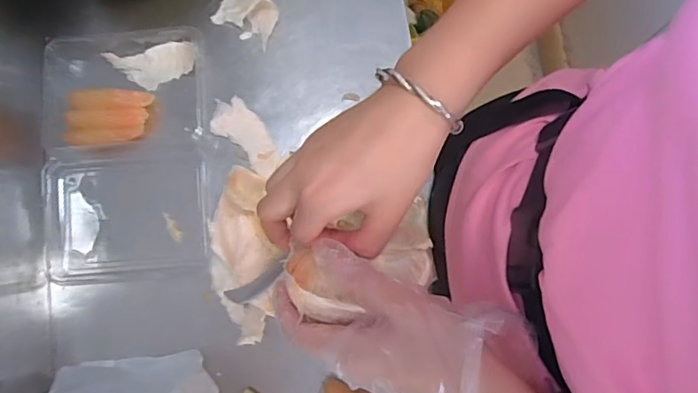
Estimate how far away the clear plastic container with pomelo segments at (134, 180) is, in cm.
52.9
